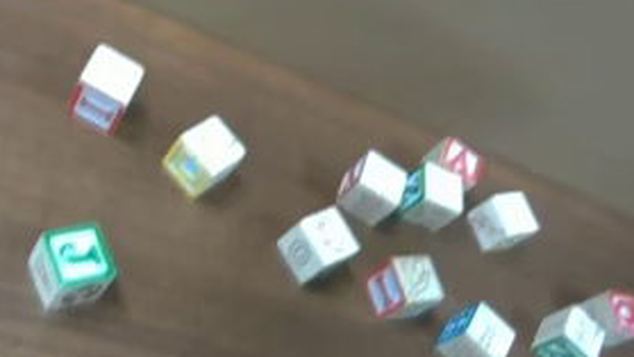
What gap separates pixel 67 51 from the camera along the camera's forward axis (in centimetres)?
43.5

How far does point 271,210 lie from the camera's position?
455 millimetres

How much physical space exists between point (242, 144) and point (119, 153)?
8.5 cm

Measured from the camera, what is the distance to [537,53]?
520 mm

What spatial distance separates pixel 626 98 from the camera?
551 millimetres

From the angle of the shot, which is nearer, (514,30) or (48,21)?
(48,21)

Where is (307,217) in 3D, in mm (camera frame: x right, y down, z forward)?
(-7, 23, 427)

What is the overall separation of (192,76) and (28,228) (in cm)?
16.2

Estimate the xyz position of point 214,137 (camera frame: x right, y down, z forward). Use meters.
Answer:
(-0.059, -0.023, 0.420)

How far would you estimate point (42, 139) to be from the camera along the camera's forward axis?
393 millimetres

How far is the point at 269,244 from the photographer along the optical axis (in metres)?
0.44

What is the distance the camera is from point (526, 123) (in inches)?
22.62

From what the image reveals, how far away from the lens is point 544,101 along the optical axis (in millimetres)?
555

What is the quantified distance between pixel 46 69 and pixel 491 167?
13.47 inches

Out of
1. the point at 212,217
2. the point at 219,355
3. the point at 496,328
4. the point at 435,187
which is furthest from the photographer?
the point at 435,187

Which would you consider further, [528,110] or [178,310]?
[528,110]

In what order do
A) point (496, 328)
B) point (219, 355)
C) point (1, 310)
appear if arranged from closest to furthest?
point (1, 310)
point (219, 355)
point (496, 328)

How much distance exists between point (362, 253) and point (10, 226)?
22.1 centimetres

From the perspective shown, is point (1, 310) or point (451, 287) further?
point (451, 287)

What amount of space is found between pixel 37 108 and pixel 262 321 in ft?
0.57

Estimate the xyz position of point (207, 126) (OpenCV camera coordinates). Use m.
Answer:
(-0.063, -0.029, 0.423)

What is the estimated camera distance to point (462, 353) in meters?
0.46

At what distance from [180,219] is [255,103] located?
0.374 ft
